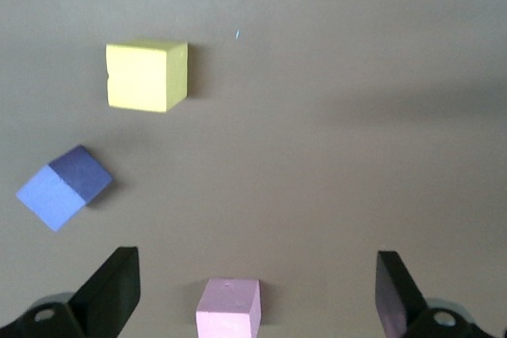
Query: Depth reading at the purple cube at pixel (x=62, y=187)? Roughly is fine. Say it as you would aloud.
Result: Forty-three centimetres.
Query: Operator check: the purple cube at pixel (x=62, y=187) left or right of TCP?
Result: Left.
